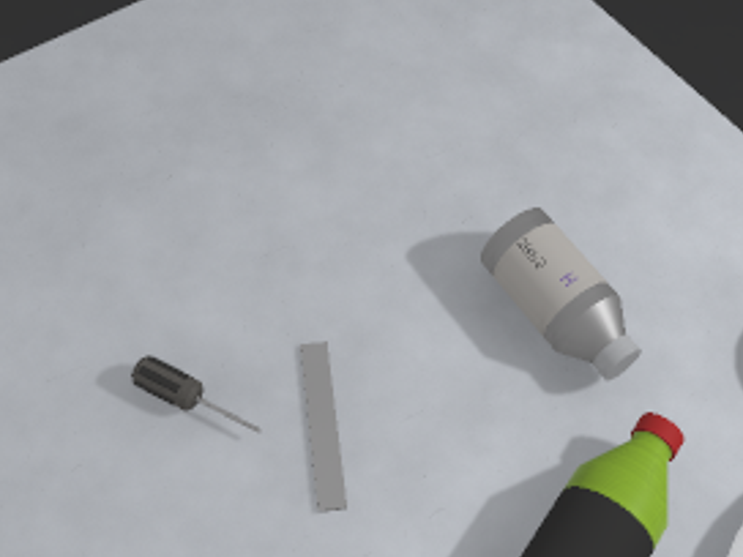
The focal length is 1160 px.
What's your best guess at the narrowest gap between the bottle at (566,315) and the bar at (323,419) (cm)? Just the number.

11.7

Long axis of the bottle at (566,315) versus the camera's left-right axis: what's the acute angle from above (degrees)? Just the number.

56

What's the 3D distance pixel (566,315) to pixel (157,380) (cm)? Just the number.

25.8

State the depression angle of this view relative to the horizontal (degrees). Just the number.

59

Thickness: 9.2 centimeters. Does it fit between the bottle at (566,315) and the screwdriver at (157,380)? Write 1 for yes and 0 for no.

1

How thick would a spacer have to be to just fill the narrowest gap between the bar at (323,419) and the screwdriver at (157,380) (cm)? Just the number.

3.0

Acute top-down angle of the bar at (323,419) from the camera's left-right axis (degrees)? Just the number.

82

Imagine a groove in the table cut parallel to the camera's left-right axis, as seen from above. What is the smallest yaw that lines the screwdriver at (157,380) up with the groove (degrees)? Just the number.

28

